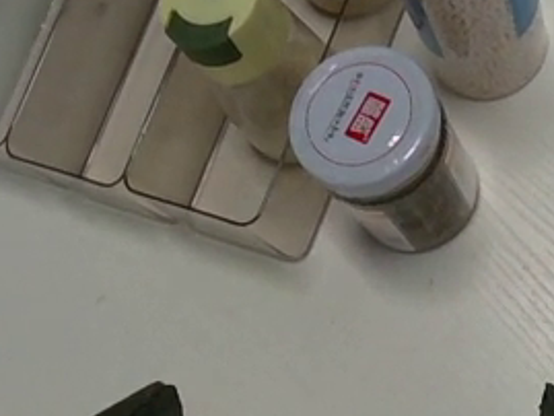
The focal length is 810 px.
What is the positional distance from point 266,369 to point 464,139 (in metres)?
0.154

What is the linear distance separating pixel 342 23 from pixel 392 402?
0.686 feet

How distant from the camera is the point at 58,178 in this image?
0.484 meters

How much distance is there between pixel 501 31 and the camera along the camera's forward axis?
0.357m

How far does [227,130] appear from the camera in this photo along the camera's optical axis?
46.4cm

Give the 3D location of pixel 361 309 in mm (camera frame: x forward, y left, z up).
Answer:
(399, -42, -51)

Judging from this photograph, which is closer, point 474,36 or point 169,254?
point 474,36

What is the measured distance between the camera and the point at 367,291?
0.401 m

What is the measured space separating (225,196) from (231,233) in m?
0.044

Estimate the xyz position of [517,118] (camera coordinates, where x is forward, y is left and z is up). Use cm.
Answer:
(39.9, -12.0, 4.5)

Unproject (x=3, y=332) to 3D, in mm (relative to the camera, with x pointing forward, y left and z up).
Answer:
(484, 156, -73)

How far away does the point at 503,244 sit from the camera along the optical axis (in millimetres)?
381

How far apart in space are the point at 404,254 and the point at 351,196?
84mm

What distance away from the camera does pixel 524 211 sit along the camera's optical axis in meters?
0.382

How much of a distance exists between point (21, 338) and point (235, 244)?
0.463 feet

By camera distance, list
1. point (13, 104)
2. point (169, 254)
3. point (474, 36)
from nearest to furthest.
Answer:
point (474, 36), point (169, 254), point (13, 104)

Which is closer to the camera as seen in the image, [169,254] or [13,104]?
[169,254]

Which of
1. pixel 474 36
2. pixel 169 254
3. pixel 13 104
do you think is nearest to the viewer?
pixel 474 36

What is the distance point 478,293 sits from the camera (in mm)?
378

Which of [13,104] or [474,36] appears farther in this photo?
[13,104]

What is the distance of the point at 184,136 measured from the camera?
0.475 m

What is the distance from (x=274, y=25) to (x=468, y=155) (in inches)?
4.35

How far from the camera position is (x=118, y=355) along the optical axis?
0.448 m
